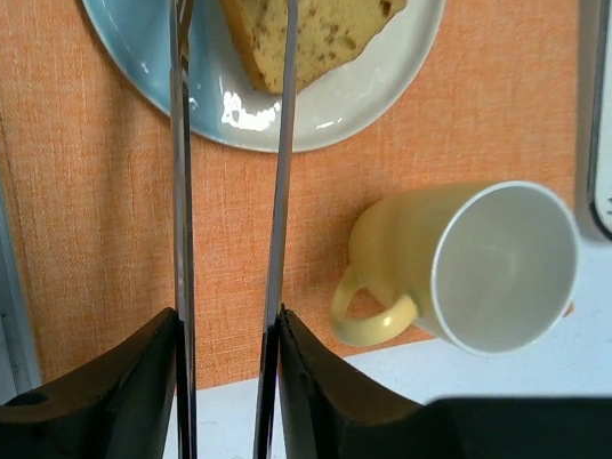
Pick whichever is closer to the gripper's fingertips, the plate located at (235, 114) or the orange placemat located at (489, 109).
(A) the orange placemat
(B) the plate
(B) the plate
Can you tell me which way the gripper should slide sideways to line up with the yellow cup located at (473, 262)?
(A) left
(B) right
(B) right
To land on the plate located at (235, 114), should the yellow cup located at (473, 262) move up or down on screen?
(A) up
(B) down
(A) up
